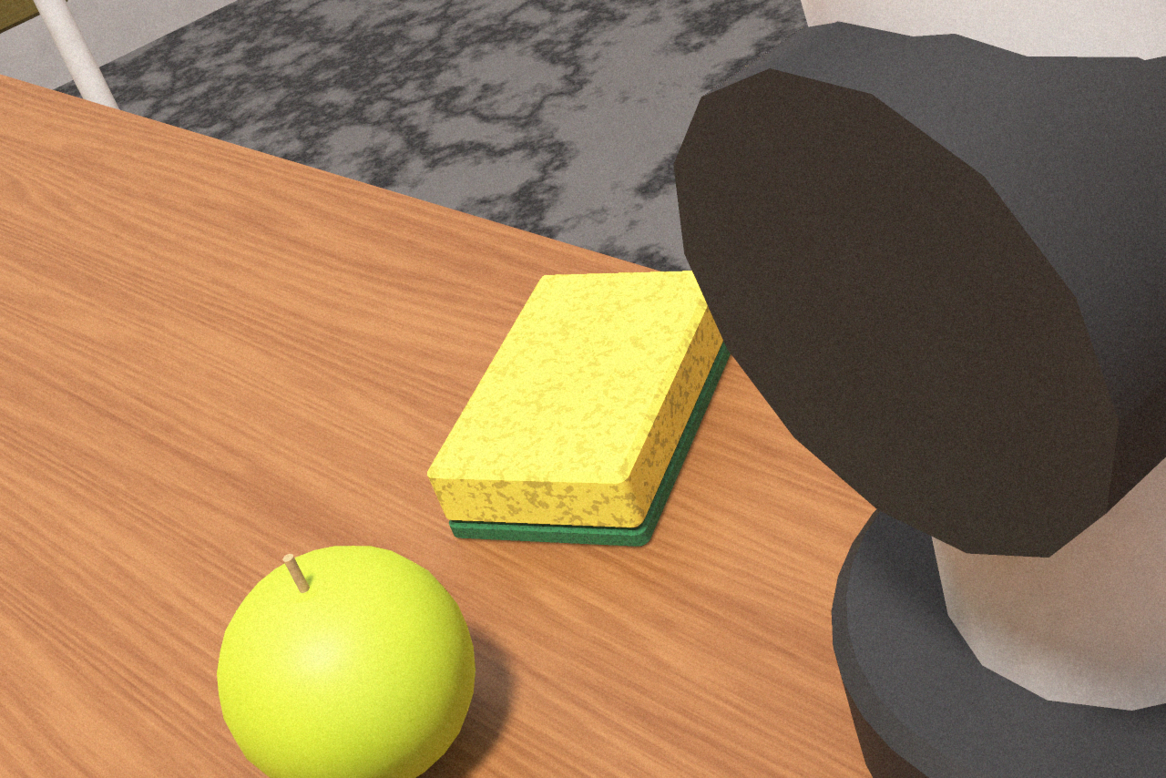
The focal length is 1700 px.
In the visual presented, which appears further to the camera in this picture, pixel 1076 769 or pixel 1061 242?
pixel 1076 769

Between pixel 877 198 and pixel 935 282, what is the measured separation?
1.5 centimetres

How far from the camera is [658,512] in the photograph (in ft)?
1.500

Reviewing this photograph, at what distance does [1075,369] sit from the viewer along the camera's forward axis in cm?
24.2

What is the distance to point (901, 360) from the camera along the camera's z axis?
0.899 feet

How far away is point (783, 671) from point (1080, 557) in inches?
4.52

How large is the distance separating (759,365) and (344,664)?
12.5cm

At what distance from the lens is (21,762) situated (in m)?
0.454

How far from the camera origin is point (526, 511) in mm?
458

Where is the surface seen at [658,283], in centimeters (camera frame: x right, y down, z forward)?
(2.2, -3.1, 50.3)

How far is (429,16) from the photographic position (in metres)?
3.097

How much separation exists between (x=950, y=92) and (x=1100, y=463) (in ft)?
0.193

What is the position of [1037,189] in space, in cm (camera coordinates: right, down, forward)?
(6.3, -2.8, 23.5)

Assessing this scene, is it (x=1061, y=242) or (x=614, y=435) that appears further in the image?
(x=614, y=435)

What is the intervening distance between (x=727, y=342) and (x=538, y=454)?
147 millimetres

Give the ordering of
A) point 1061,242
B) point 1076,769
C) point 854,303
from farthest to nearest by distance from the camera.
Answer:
1. point 1076,769
2. point 854,303
3. point 1061,242

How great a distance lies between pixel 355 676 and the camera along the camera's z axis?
0.375 meters

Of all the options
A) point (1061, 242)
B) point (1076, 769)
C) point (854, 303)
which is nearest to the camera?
point (1061, 242)

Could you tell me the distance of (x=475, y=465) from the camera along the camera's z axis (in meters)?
0.458

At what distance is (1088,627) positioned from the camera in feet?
1.032

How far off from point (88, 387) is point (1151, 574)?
1.330 feet

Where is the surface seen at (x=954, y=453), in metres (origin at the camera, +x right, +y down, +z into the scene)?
(0.061, 0.011, 0.278)
